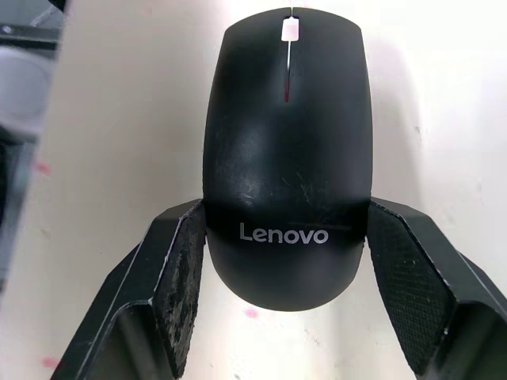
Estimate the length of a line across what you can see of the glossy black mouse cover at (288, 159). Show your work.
Real size ≈ 5.6 cm
Edges: (203, 159), (371, 159)
Size in pixels = 371 - 203 = 168 px
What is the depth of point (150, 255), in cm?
6.5
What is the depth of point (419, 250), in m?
0.065
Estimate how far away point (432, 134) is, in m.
0.147
